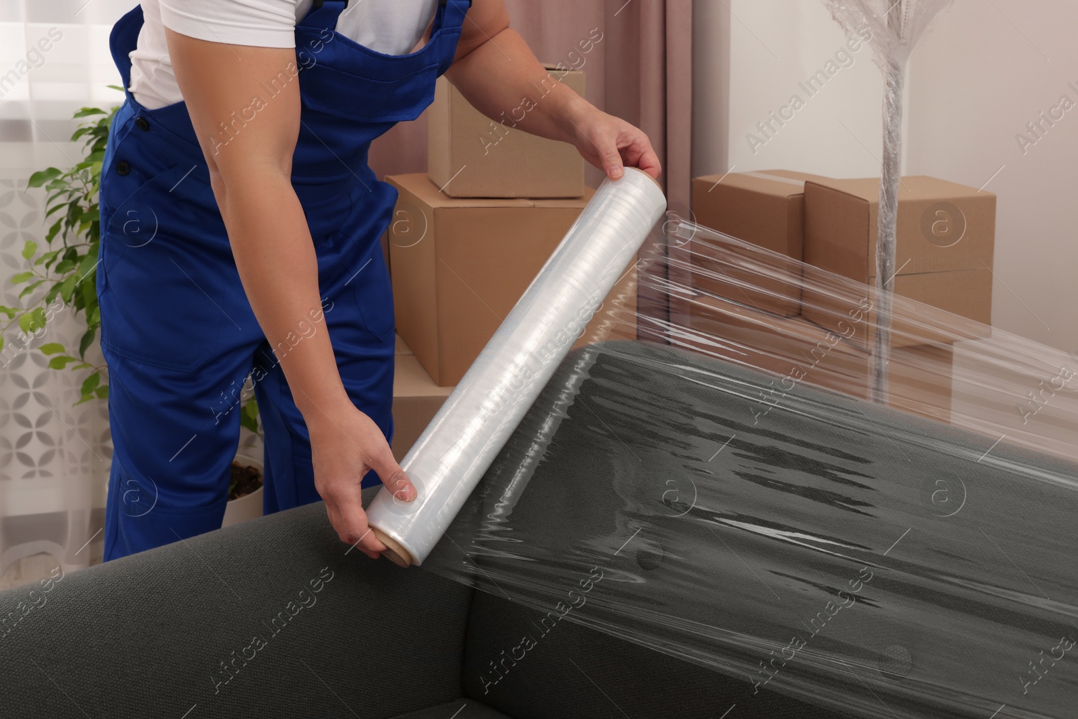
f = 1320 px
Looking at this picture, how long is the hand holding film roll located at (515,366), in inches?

Probably 19 in.

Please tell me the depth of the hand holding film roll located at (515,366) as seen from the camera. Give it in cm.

That's 137 cm.

